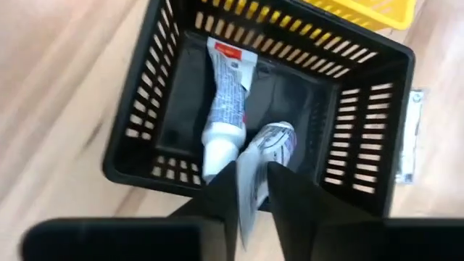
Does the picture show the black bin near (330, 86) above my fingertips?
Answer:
yes
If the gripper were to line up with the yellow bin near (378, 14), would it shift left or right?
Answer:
right
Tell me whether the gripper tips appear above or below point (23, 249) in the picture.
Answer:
above
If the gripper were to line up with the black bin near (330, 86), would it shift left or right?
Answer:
right
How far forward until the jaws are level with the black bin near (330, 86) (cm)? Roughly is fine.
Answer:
9 centimetres
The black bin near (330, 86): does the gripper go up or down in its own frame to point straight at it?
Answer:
up
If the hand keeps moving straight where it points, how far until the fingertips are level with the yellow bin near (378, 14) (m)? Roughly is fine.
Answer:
0.05 metres
